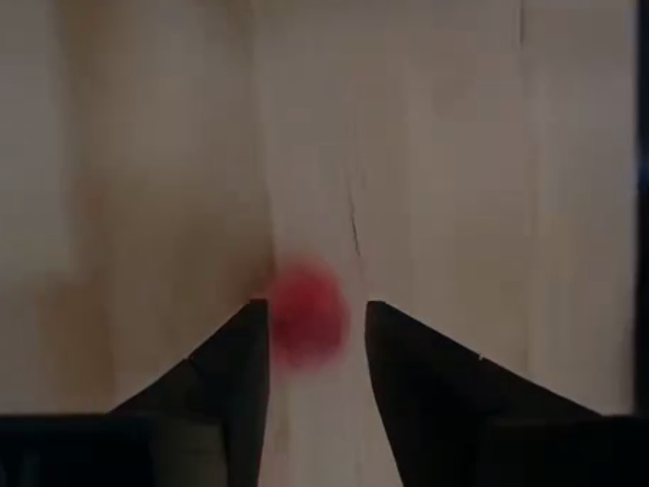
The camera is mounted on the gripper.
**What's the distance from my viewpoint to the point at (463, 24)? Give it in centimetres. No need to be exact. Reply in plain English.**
The distance from the camera to the point at (463, 24) is 16 cm.

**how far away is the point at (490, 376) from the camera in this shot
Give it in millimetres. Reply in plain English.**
The distance between the lens and the point at (490, 376) is 71 mm.

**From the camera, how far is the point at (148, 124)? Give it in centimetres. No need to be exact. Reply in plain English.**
The point at (148, 124) appears at a camera distance of 12 cm.

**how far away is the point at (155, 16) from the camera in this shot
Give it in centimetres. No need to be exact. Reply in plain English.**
The estimated depth of the point at (155, 16) from the camera is 11 cm.

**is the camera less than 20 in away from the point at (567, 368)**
yes

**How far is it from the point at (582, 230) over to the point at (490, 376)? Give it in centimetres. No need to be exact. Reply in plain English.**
Measured in 3D, the distance from the point at (582, 230) to the point at (490, 376) is 14 cm.

